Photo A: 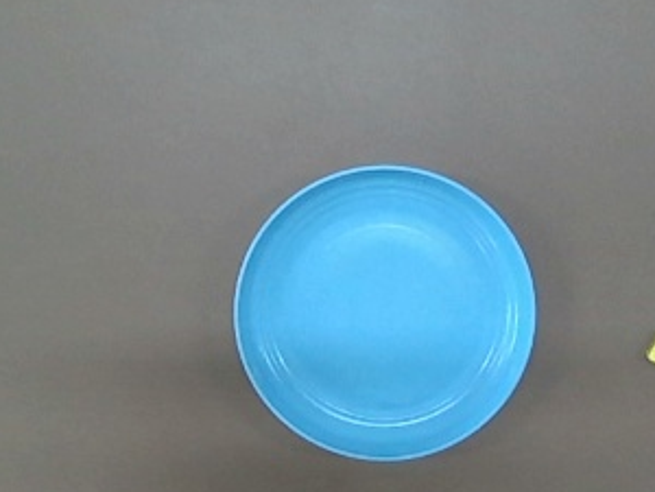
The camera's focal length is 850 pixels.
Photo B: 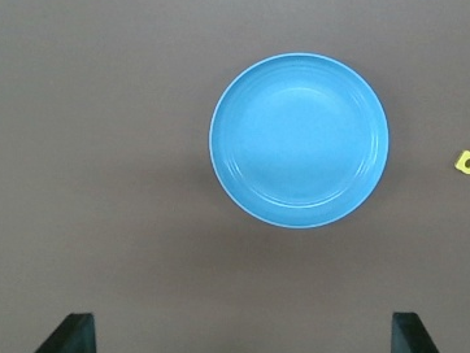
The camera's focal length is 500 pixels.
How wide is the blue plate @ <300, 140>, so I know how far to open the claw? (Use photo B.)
7.8 inches

